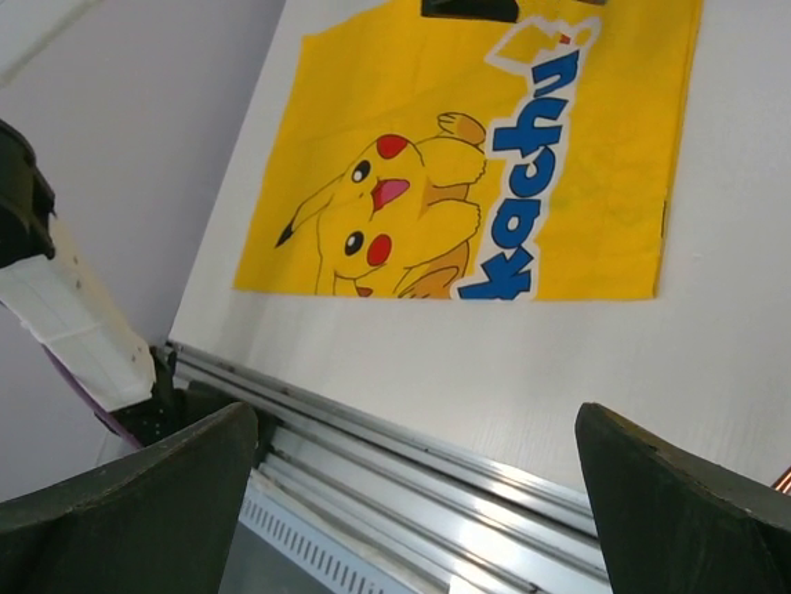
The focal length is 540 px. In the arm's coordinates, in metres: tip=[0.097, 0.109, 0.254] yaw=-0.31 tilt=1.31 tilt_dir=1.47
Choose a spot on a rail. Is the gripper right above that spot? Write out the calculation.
Rail: at (442, 484)
Spot straight below the gripper: (663, 482)
Error right in the image ≈ -0.169 m
Error up in the image ≈ 0.010 m
Image right, in the arm's axes = (cos(yaw), sin(yaw)) = (cos(-0.31), sin(-0.31)) = (0.952, -0.305)
Image up, in the arm's axes = (-sin(yaw), cos(yaw)) = (0.305, 0.952)
Move = error right × image right + error up × image up = -0.169 × (0.952, -0.305) + 0.010 × (0.305, 0.952) = (-0.158, 0.061) m
Goal = tip + move = (0.097, 0.109) + (-0.158, 0.061) = (-0.061, 0.170) m
Distance to move = √((-0.158)² + 0.061²) = 0.169 m
Lined up (within 0.02 m)? 0.169 ≥ 0.02, so no
